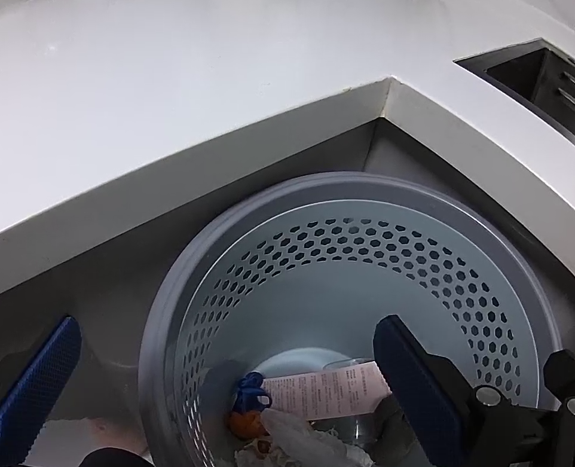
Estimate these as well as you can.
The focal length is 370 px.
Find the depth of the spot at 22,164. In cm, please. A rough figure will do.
15 cm
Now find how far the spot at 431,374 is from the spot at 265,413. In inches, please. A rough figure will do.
13 in
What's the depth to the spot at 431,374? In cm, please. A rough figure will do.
8 cm
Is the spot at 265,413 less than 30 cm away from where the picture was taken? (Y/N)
N
